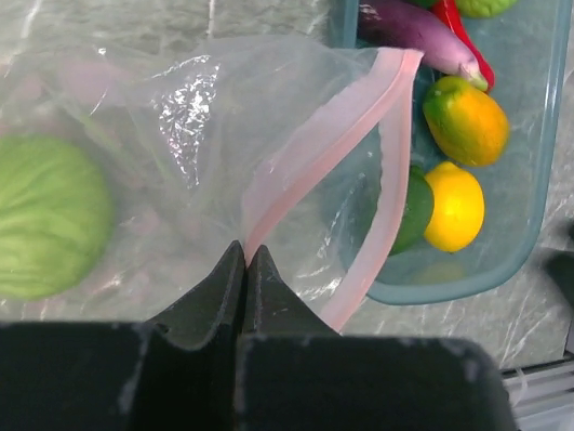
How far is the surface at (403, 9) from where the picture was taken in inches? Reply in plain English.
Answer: 14.0 inches.
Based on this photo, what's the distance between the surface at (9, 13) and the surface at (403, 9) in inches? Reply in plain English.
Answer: They're about 11.8 inches apart.
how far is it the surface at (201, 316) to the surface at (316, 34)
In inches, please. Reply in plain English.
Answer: Roughly 13.6 inches in a straight line.
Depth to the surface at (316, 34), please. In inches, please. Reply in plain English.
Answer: Depth: 14.7 inches.
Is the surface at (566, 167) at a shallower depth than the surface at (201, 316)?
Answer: no
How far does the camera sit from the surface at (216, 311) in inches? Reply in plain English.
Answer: The depth is 3.4 inches.
